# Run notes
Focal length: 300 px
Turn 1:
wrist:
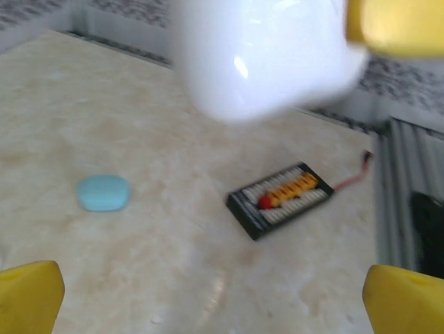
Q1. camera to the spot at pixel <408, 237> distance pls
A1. 41.2 centimetres

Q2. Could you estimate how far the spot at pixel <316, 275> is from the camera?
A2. 34.6 centimetres

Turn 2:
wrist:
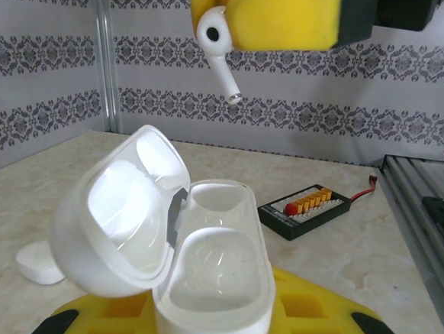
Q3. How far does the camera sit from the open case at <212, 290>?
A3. 5.8 centimetres

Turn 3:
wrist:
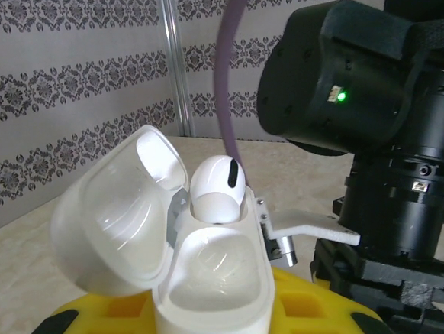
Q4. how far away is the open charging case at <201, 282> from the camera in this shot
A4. 5.9 centimetres

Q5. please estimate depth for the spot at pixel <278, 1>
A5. 69.3 centimetres

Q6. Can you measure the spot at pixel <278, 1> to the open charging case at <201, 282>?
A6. 76.2 centimetres

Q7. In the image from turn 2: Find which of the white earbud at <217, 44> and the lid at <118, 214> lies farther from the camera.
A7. the white earbud

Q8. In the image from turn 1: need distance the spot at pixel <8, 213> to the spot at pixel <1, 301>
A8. 32.8 centimetres

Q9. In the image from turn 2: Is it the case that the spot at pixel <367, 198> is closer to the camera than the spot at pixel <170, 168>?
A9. no

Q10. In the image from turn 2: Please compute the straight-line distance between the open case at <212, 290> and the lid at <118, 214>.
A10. 2.4 centimetres

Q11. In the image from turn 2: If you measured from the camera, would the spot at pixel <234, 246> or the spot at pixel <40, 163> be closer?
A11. the spot at pixel <234, 246>

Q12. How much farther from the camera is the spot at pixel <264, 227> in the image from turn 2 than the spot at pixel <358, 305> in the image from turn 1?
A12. 9.6 centimetres

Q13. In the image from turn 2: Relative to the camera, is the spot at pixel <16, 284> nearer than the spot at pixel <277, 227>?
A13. yes

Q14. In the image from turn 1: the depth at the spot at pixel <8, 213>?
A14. 32.8 centimetres

